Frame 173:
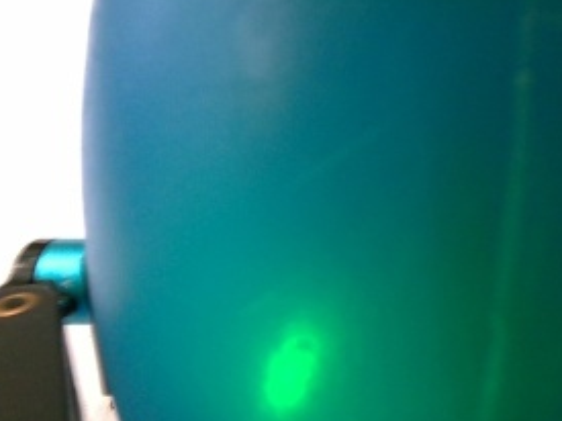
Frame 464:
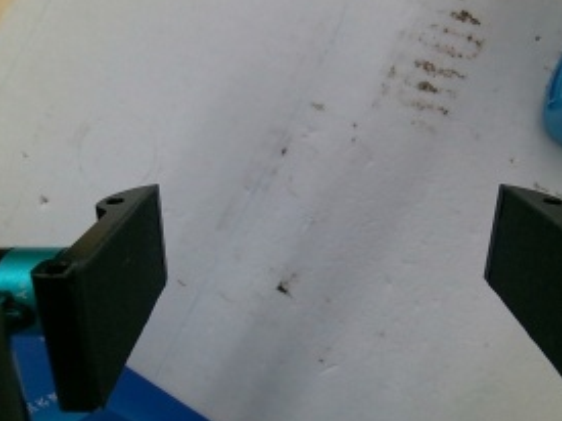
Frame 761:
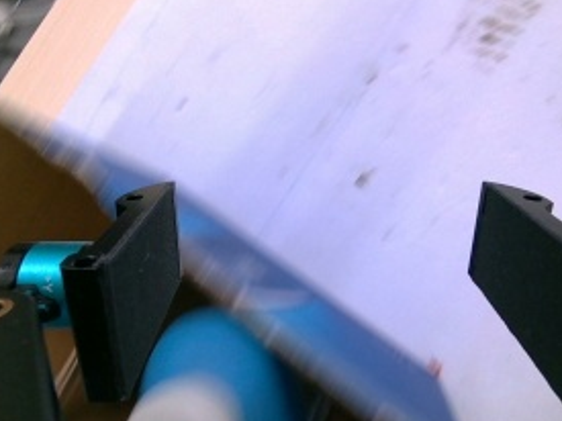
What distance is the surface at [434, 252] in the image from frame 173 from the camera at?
The camera is 5.7 cm from the surface at [434, 252] in the image from frame 173.

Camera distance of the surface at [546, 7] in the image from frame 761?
Approximately 30.6 cm.

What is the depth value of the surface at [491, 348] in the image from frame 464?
I'd say 22.6 cm.

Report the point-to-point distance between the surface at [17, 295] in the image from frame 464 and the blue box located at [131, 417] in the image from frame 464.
16.2 cm or so.

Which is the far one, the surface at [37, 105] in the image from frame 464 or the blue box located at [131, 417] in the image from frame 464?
That would be the surface at [37, 105] in the image from frame 464.

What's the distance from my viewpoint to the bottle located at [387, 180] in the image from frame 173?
I'd estimate 5.8 cm.

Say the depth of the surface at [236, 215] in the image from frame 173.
It's about 6.4 cm away.

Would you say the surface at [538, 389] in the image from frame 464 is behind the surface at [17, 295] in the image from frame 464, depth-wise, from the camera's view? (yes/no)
Yes

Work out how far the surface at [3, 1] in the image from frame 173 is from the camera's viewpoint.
The depth is 25.1 cm.

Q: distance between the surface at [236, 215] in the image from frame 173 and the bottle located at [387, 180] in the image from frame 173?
Close to 2.2 cm.

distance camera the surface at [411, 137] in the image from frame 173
The surface at [411, 137] in the image from frame 173 sits about 5.7 cm away.

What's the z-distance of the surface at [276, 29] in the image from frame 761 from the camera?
Somewhere near 34.7 cm.

